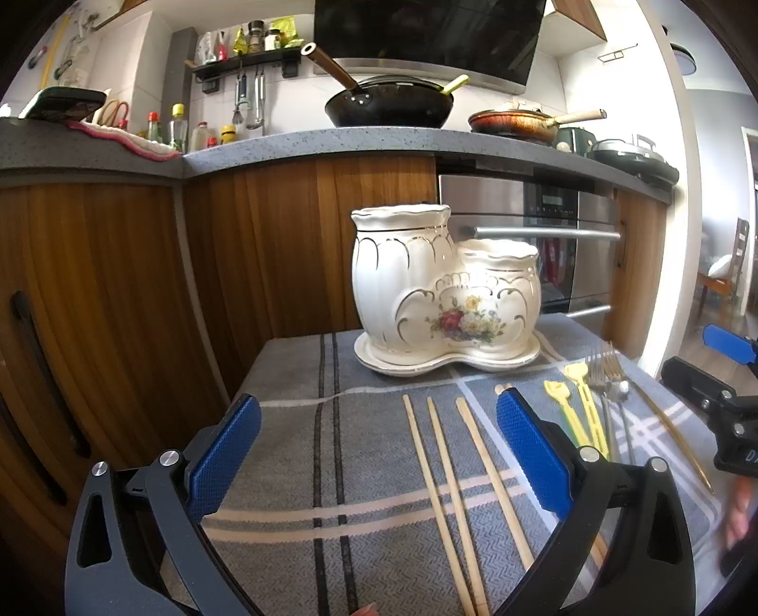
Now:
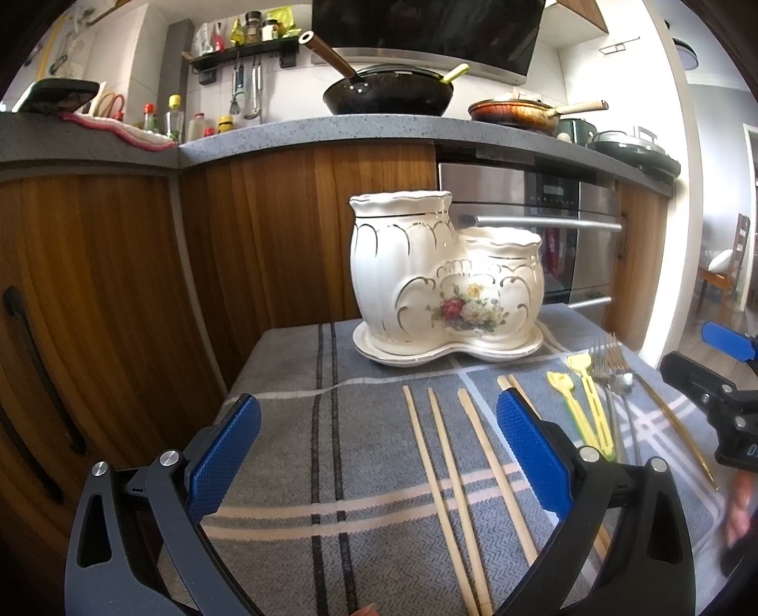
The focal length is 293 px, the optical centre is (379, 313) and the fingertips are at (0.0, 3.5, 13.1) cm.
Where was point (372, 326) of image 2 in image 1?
[372, 337]
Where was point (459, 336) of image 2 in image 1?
[457, 346]
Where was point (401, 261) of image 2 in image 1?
[401, 274]
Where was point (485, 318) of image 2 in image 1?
[483, 329]
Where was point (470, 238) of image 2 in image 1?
[468, 251]
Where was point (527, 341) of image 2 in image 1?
[525, 351]
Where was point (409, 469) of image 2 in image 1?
[409, 475]
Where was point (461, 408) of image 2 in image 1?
[459, 416]
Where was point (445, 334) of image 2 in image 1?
[444, 344]
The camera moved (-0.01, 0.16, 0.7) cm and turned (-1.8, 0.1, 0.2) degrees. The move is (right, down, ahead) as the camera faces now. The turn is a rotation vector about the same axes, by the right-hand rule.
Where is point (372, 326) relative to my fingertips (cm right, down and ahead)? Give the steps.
In image 1: (372, 337)
Lens distortion: small
Corrected for the turn = (372, 337) rotated by (1.8, -0.1, -0.2) degrees = (372, 328)
Disparity in y = 328 − 326 = 2 px, too small to triangulate
Depth ≈ 25.5 cm
Right of the camera = (x − centre x) × depth ÷ focal length = (372 − 379) × 25.5 ÷ 293 = -0.6 cm
Down from the camera = (y − centre y) × depth ÷ focal length = (326 − 313) × 25.5 ÷ 293 = 1.1 cm
From the fingertips = (right, down, depth) − fingertips = (-0.6, 1.1, 25.5) − (0.0, 3.5, 13.1) = (-0.6, -2.4, 12.4) cm
Between the fingers? no
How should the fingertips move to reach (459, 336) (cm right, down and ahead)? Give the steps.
In image 1: (457, 346)
Lens distortion: small
Corrected for the turn = (457, 346) rotated by (1.8, -0.1, -0.2) degrees = (456, 336)
Disparity in x = 456 − 459 = -3 px, too small to triangulate
Depth ≈ 25.0 cm
Right of the camera ≈ 7.0 cm
Down from the camera ≈ 2.0 cm
From the fingertips = (right, down, depth) − fingertips = (7.0, 2.0, 25.0) − (0.0, 3.5, 13.1) = (7.0, -1.5, 11.9) cm
Between the fingers? no
